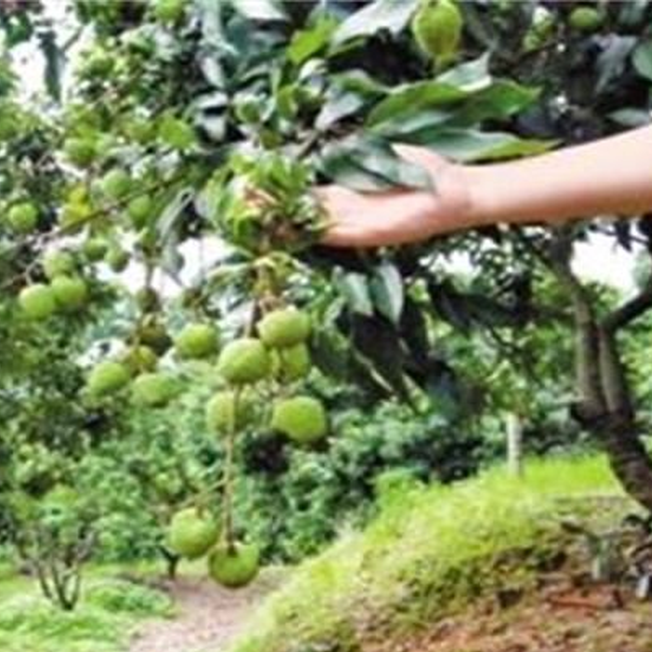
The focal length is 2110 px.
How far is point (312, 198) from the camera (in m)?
1.781
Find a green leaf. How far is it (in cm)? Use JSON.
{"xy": [477, 145], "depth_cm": 180.3}
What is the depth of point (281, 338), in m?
1.765
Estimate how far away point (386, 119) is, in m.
1.859
